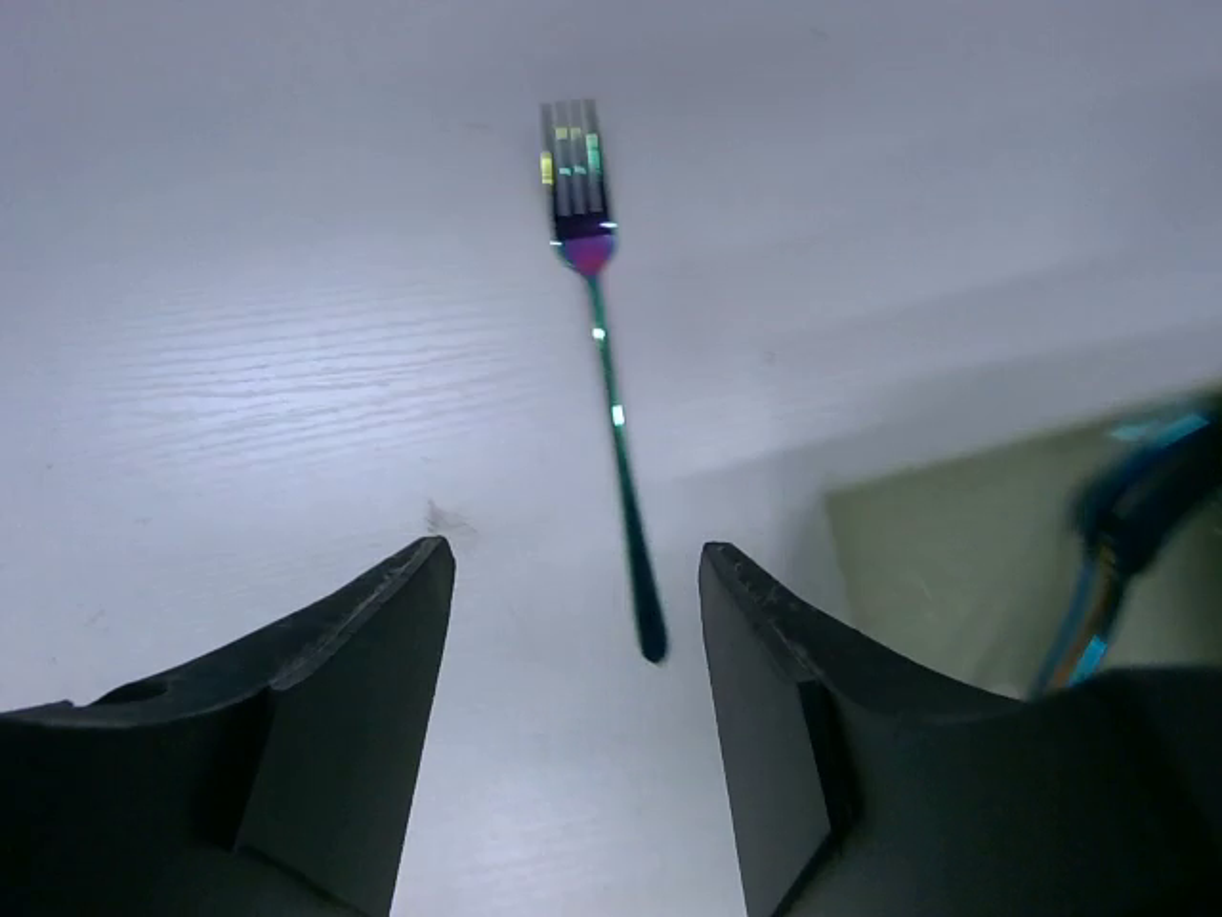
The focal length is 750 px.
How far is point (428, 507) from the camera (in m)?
0.279
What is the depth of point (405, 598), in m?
0.118
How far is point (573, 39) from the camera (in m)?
0.281
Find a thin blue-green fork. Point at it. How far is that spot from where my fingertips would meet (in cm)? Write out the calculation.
Where the fingertips would meet: at (575, 555), depth: about 14.9 cm
Thin blue-green fork: at (608, 363), depth: about 28.3 cm
Forward = object depth - fingertip depth = 28.3 - 14.9 = 13.4 cm
Right of the fingertips: about 0.7 cm
Down from the fingertips: about -5.7 cm
Straight-line distance = sqrt(forward^2 + right^2 + down^2) = sqrt(13.4^2 + 0.7^2 + (-5.7)^2) = 14.6 cm
